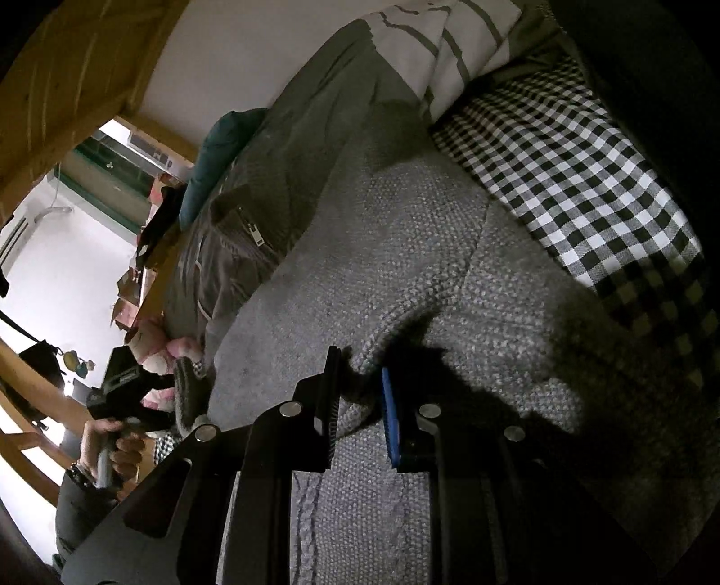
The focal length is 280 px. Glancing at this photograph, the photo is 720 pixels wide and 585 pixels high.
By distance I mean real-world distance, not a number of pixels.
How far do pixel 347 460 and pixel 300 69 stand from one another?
3.762ft

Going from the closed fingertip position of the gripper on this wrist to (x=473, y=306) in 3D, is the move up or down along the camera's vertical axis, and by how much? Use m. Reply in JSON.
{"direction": "up", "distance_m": 0.030}

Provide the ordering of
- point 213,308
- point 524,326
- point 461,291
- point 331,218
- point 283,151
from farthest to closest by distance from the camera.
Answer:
point 213,308
point 283,151
point 331,218
point 461,291
point 524,326

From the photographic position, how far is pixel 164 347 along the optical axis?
1.880 feet

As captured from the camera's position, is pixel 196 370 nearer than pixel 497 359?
No

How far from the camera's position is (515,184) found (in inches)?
5.37

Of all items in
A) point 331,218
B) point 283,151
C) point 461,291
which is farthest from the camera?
point 283,151

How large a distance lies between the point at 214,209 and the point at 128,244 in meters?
2.045

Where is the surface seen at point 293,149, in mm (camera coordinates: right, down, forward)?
(-90, -194, 335)

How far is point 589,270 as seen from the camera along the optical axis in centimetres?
8.4

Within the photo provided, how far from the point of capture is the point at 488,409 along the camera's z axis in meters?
0.092

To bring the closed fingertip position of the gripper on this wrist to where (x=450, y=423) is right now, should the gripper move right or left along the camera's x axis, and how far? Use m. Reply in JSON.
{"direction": "right", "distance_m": 0.026}

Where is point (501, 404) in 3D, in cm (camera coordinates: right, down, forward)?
(5.5, 4.4, 9.1)

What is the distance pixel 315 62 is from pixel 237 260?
2.476 ft

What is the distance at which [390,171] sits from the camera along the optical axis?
17.0 centimetres

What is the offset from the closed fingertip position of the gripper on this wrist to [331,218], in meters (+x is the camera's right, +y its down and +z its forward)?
(-0.024, -0.097, 0.095)

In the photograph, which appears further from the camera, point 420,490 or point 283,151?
point 283,151

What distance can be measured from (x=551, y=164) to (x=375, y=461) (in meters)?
0.188

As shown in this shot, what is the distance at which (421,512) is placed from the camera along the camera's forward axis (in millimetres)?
86

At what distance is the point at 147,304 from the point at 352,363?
2.750 feet

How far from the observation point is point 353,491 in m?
0.118

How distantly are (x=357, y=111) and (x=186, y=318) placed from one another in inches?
23.10

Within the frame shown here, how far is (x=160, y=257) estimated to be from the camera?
0.865m

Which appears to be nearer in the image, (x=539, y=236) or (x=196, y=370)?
(x=539, y=236)

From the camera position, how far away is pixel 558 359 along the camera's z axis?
0.254 ft

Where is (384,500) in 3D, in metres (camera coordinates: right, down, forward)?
(0.012, 0.099, 0.104)

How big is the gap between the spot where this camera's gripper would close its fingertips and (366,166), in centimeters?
14.0
